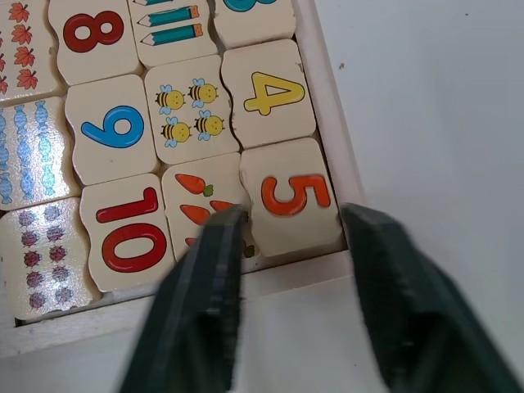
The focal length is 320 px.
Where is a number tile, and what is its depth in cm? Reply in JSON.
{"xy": [284, 176], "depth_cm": 10.4}
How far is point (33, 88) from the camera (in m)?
0.11
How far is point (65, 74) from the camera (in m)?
0.11
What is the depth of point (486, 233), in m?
0.11
